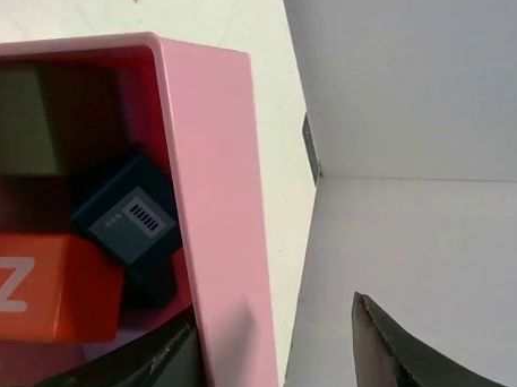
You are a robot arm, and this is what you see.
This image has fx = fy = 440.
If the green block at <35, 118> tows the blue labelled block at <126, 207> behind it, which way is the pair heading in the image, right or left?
Left
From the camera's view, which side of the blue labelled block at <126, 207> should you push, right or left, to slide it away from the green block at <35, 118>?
Left
